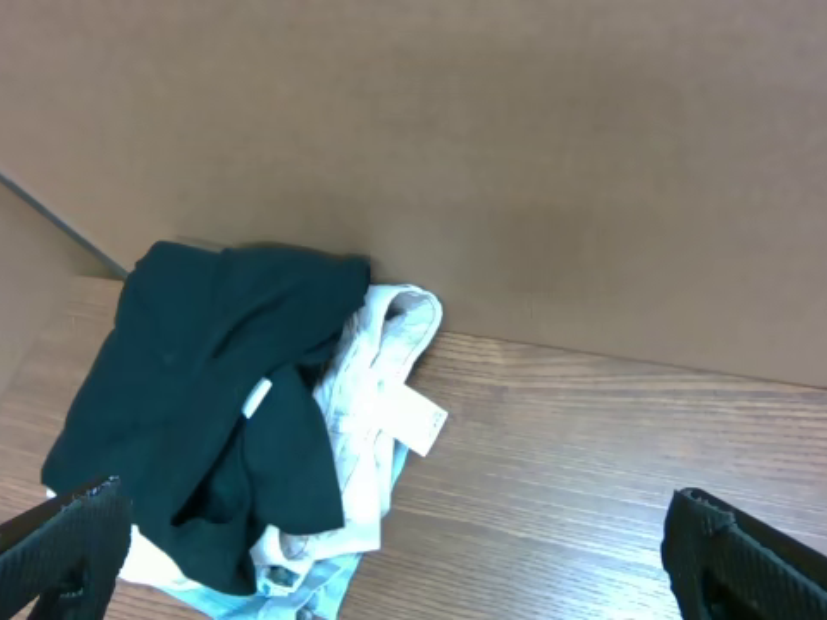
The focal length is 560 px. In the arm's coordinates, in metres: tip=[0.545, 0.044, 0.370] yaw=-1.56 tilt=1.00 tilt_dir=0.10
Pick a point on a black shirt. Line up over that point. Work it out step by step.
Black shirt: pixel (192, 398)
Going straight down, the gripper lands at: (465, 615)
Offset right in the picture ~ -0.167 m
Offset up in the picture ~ 0.120 m
Picture right, in the arm's axes = (cos(yaw), sin(yaw)) = (cos(-1.56), sin(-1.56)) = (0.011, -1.000)
Picture up, in the arm's axes = (-sin(yaw), cos(yaw)) = (1.000, 0.011)
Move = offset right * picture right + offset up * picture up = -0.167 * (0.011, -1.000) + 0.120 * (1.000, 0.011) = (0.118, 0.168) m
Target = tip + move = (0.545, 0.044) + (0.118, 0.168) = (0.663, 0.212) m
Distance to move = sqrt(0.118**2 + 0.168**2) = 0.205 m
Lined up before moving (within 0.02 m)? 0.205 >= 0.02, so no
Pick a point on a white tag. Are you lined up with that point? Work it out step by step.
White tag: pixel (421, 422)
Going straight down, the gripper lands at: (465, 615)
Offset right in the picture ~ -0.024 m
Offset up in the picture ~ 0.125 m
Picture right, in the arm's axes = (cos(yaw), sin(yaw)) = (cos(-1.56), sin(-1.56)) = (0.011, -1.000)
Picture up, in the arm's axes = (-sin(yaw), cos(yaw)) = (1.000, 0.011)
Move = offset right * picture right + offset up * picture up = -0.024 * (0.011, -1.000) + 0.125 * (1.000, 0.011) = (0.125, 0.025) m
Target = tip + move = (0.545, 0.044) + (0.125, 0.025) = (0.670, 0.069) m
Distance to move = sqrt(0.125**2 + 0.025**2) = 0.127 m
Lined up (within 0.02 m)? 0.127 >= 0.02, so no
